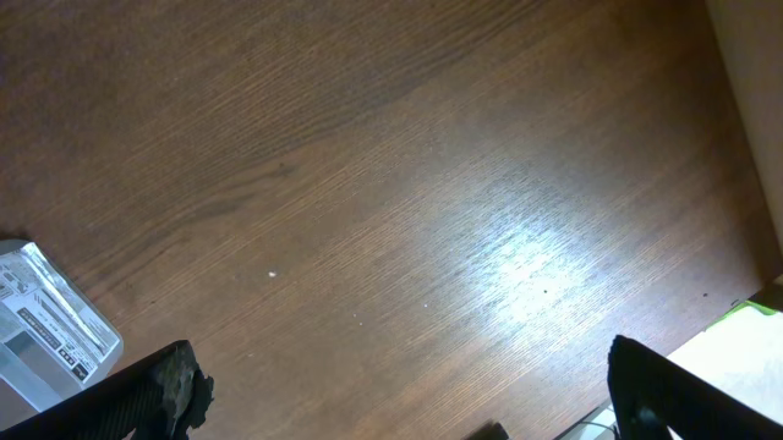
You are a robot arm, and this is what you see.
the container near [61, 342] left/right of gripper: left
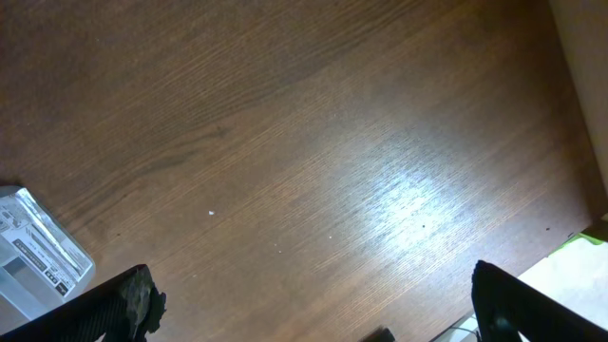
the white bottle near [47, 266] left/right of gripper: left
